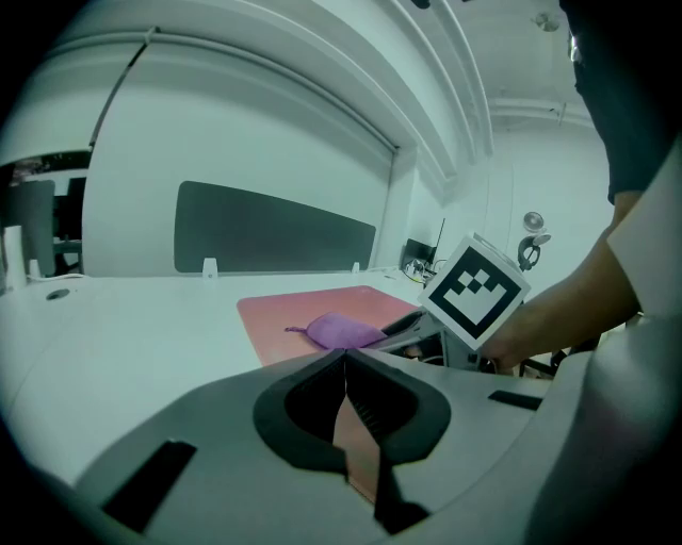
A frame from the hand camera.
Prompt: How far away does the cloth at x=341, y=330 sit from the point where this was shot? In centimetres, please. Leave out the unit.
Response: 21.6

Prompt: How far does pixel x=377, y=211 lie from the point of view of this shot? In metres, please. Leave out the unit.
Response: 1.197

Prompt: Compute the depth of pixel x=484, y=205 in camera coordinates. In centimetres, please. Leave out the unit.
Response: 147.1

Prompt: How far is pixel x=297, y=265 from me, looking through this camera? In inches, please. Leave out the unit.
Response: 22.2

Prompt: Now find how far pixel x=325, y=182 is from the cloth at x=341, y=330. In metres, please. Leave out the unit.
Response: 0.852

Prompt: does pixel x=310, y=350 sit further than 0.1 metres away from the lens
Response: Yes.

